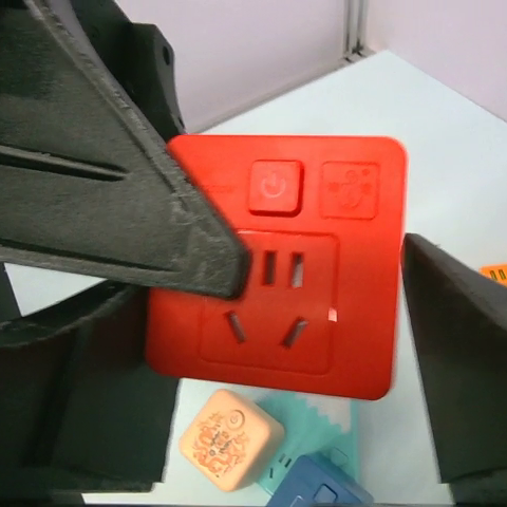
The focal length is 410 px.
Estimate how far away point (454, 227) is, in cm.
56.5
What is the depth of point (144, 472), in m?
0.11
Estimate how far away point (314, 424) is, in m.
0.36
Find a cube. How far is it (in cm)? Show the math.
Position in the image: (232, 438)
Opposite edges: (206, 474), (257, 406)
Span in the image = √((257 − 206)² + (474 − 406)²) = 85 px
Real span ≈ 5.8 cm
Distance = focal length × real span ÷ span in the image = 410 × 5.8 ÷ 85 = 28.0 cm
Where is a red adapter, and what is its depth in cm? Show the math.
Position in the image: (315, 205)
Opposite edges: (267, 387), (285, 136)
Span in the image = √((285 − 267)² + (387 − 136)²) = 252 px
Real span ≈ 6.4 cm
Distance = focal length × real span ÷ span in the image = 410 × 6.4 ÷ 252 = 10.4 cm
